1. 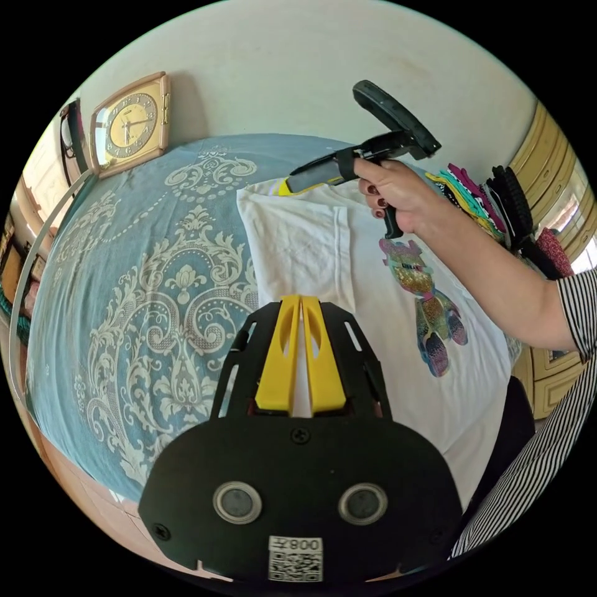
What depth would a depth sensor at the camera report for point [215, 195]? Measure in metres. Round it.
0.27 metres

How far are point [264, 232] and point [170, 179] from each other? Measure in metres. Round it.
0.33 metres

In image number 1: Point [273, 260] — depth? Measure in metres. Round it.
0.22 metres

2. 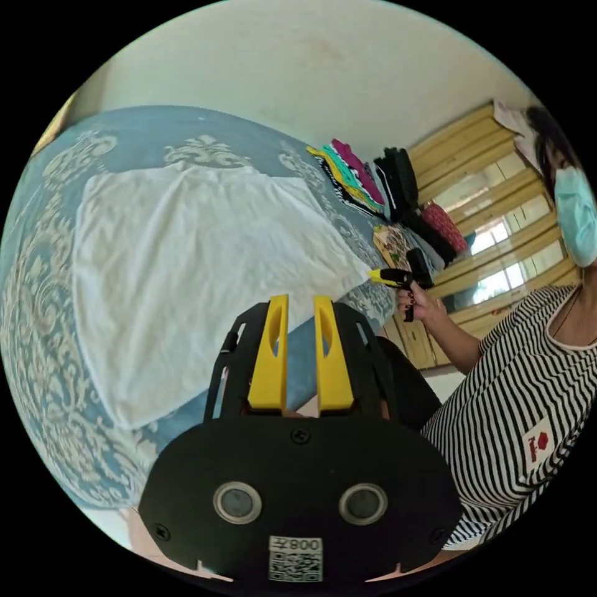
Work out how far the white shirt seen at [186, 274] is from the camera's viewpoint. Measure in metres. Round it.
0.20 metres

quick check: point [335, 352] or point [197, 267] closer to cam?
point [335, 352]

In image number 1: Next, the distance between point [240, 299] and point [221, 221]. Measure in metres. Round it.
0.14 metres

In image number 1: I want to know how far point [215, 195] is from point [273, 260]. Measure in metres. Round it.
0.20 metres

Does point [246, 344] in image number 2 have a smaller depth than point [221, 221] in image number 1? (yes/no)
yes

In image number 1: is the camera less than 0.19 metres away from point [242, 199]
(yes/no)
no

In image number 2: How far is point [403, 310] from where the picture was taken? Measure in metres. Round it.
0.41 metres

